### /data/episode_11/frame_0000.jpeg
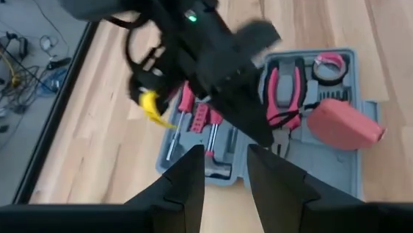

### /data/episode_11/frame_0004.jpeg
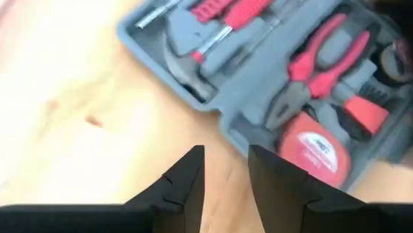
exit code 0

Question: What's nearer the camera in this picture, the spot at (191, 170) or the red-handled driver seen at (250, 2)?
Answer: spot at (191, 170)

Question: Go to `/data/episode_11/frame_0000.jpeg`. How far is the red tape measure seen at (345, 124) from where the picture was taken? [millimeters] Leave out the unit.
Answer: 243

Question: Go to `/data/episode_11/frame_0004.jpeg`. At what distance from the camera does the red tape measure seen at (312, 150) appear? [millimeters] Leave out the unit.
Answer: 215

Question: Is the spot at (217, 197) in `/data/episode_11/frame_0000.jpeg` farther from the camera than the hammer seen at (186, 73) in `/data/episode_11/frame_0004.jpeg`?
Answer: yes

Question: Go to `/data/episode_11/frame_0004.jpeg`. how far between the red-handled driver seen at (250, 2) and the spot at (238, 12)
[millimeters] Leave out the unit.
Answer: 16

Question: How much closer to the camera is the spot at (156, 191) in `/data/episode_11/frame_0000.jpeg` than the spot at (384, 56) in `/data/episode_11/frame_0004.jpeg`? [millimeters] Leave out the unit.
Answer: 180

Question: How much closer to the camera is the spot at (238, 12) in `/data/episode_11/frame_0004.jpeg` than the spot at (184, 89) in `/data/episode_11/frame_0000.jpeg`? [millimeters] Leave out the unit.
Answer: 154

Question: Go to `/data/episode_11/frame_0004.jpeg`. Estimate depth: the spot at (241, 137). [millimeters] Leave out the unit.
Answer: 223

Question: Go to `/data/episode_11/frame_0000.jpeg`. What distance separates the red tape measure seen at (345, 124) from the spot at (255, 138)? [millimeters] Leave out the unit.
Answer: 95

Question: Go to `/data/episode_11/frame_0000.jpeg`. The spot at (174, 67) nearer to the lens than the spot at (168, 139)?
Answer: yes

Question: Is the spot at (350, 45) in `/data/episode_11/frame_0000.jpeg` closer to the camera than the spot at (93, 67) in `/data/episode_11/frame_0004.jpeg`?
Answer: no

